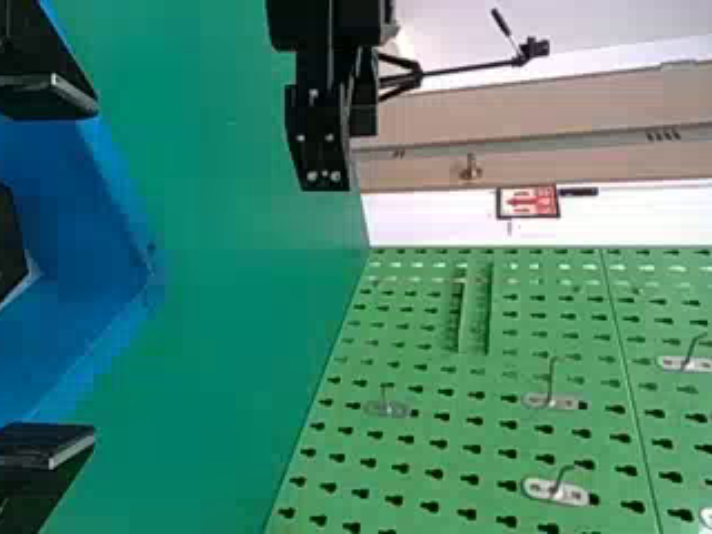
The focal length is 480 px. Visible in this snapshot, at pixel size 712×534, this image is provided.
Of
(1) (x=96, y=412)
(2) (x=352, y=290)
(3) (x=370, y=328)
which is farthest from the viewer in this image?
(2) (x=352, y=290)

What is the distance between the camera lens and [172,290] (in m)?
0.492

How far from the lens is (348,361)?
0.905 metres

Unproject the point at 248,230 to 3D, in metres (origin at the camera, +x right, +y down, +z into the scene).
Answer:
(-0.149, -0.050, 0.652)

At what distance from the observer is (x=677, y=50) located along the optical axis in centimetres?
209.4

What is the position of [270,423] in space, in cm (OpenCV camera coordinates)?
(-12.5, 22.8, 68.8)

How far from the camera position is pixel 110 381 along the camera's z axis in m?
0.407

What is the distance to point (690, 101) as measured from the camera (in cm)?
186.2

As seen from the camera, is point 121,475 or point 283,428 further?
point 283,428

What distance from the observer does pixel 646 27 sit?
211.8cm

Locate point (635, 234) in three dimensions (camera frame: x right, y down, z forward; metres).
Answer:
(0.697, -0.081, 1.256)

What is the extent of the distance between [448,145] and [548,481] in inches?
59.51

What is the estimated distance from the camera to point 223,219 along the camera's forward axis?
0.593 meters

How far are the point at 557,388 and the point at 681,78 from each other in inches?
68.90

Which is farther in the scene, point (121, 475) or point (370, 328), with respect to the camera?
point (370, 328)

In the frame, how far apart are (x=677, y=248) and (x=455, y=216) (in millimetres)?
585

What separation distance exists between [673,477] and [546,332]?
0.288 meters

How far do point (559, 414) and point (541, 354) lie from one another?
12.2cm

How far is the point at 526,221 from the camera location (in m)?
1.385

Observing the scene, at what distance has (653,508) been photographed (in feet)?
2.053

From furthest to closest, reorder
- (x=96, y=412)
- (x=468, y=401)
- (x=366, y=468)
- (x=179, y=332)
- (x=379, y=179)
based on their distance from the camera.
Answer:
(x=379, y=179) → (x=468, y=401) → (x=366, y=468) → (x=179, y=332) → (x=96, y=412)

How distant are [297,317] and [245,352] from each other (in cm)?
16.7
